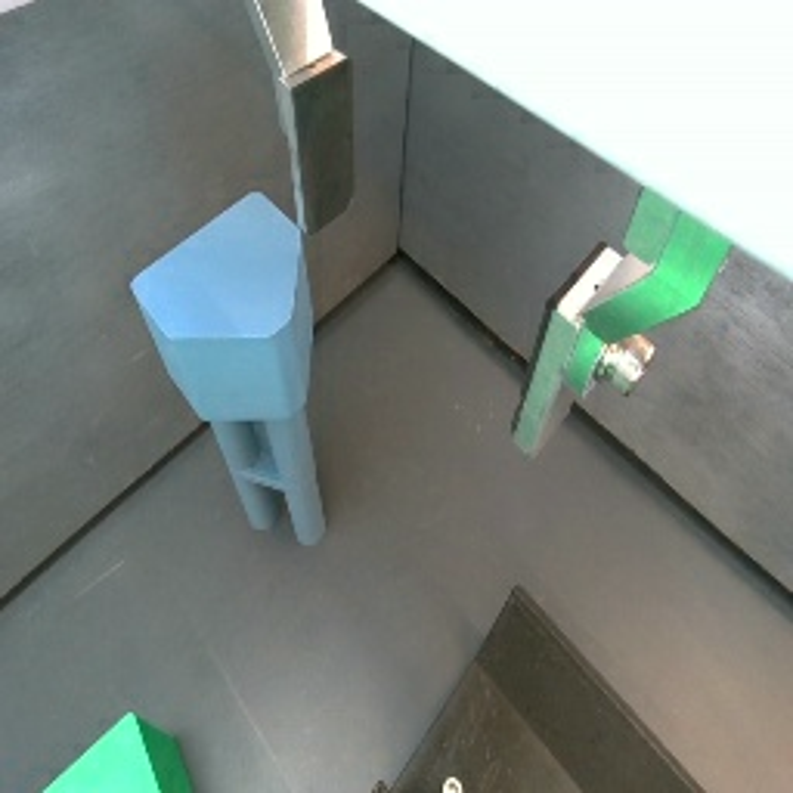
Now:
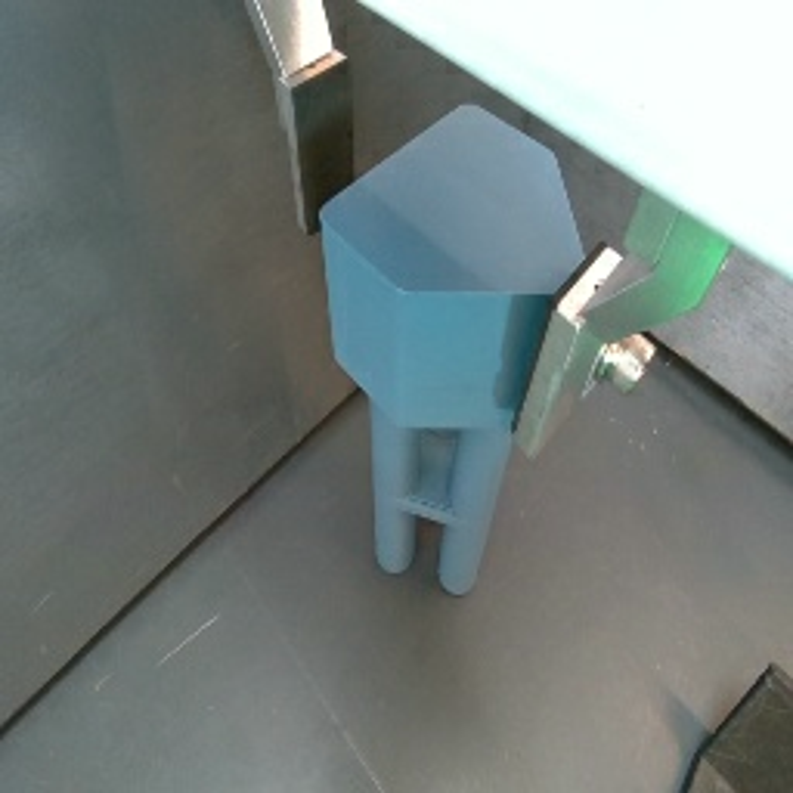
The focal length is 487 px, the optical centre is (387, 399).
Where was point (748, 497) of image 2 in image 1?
[558, 466]
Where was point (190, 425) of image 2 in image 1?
[102, 418]
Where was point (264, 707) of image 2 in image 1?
[150, 626]
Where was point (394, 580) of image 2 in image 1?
[260, 535]
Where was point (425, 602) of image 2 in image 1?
[281, 550]
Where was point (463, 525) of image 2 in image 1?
[284, 484]
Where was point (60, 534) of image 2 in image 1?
out of view
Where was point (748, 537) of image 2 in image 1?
[551, 498]
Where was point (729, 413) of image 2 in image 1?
hidden
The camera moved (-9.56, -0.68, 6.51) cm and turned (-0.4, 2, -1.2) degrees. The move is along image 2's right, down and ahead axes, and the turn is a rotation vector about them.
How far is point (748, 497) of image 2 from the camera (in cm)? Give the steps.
Match in image 1: (558, 466)
Lens distortion: small, but non-square pixels can throw off triangulation
Depth by eye ≈ 26.3 cm
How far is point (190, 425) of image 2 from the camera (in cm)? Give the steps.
Match in image 1: (102, 418)
Lens distortion: small
Corrected for the turn = (102, 418) rotated by (0.4, -2, 1.2) degrees = (78, 409)
Disparity in x = 78 − 190 = -112 px
Pixels from centre = 78 − 387 = -309 px
Depth = (focal length × move right − pixels from centre × move ahead) / disparity = (487 × (-9.56) − (-309) × 6.51) / (-112) = (-4655.72 − (-2011.59)) / (-112) = -2644.13 / (-112) = 23.6 cm
